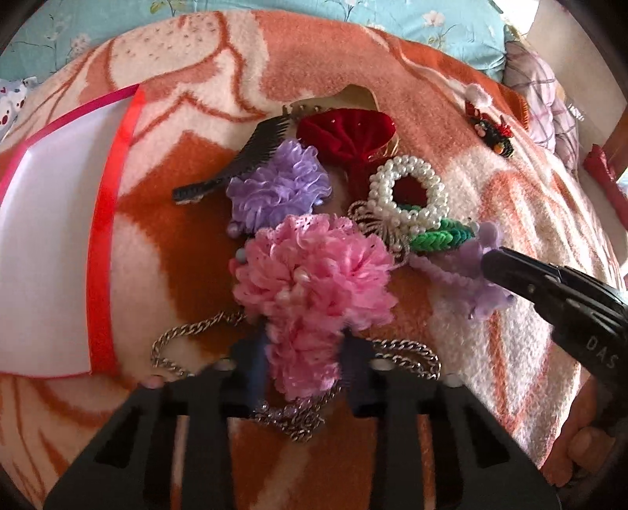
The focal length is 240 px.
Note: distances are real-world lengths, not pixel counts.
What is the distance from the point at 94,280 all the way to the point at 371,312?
0.489 ft

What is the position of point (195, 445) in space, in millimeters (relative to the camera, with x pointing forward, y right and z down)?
(44, -28, 49)

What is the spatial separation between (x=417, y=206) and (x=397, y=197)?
1.5 cm

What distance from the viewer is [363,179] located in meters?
0.166

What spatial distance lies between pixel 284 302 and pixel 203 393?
5.4 centimetres

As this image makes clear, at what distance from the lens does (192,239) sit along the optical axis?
0.153m

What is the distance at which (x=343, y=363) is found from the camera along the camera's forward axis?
0.088m

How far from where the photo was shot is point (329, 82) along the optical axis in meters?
0.248

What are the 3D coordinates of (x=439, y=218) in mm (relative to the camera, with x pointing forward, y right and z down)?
(134, 87, -24)

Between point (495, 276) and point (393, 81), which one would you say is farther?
point (393, 81)

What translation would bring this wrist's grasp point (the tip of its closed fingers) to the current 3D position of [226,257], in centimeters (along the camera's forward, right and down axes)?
(2.4, -5.0, -3.4)

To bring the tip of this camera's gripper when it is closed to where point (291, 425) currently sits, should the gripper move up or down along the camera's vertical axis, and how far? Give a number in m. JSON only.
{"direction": "down", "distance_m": 0.059}

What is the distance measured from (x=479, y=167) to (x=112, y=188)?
35.2 centimetres

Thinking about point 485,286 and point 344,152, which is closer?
point 485,286

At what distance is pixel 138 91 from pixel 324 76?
0.743 feet

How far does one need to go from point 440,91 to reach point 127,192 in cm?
43.0

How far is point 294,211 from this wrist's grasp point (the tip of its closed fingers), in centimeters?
6.4

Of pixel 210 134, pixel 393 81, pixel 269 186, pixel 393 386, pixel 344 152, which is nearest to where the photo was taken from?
pixel 393 386

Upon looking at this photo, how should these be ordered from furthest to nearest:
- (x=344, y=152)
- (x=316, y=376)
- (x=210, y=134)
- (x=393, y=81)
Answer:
(x=393, y=81) > (x=210, y=134) > (x=344, y=152) > (x=316, y=376)

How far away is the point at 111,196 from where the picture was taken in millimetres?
132

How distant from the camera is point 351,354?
0.089 m

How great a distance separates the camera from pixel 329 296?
10.3 cm

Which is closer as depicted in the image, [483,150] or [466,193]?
[466,193]

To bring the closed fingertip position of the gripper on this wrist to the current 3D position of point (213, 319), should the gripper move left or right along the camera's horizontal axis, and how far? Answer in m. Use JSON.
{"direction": "left", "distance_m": 0.053}

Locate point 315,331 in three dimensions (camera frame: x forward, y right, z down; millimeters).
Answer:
(103, 6, 33)

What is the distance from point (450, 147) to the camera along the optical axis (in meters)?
0.211

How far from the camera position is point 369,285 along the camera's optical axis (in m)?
0.108
